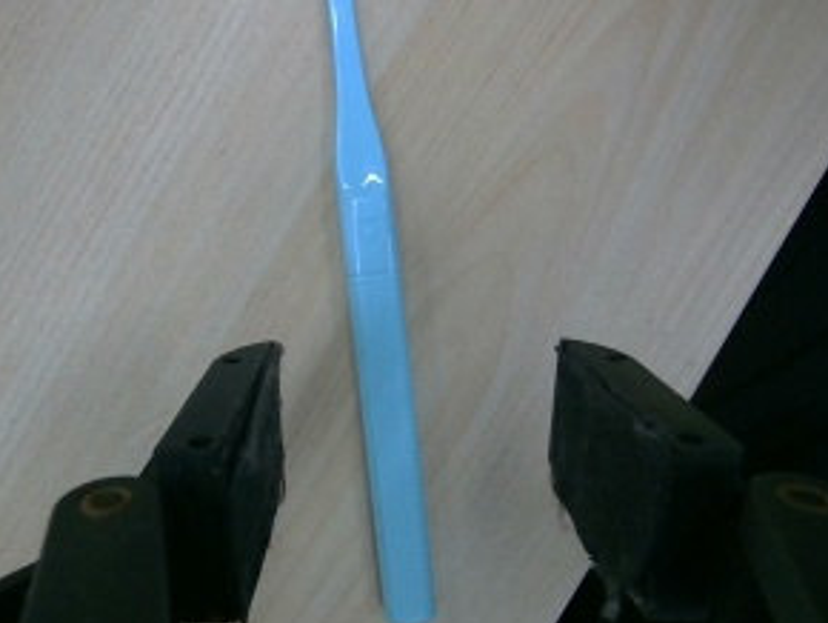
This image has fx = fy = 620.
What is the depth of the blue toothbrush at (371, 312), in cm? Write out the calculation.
Physical size ≈ 1.2 cm
Edges: (352, 315), (403, 309)
Size in pixels = sqrt((403 - 352)^2 + (315 - 309)^2) = 51 px
Distance = focal length * physical size / size in pixels = 620 * 1.2 / 51 = 14.6 cm
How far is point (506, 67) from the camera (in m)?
0.15
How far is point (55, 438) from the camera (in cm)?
14.2
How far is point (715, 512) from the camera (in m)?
0.07
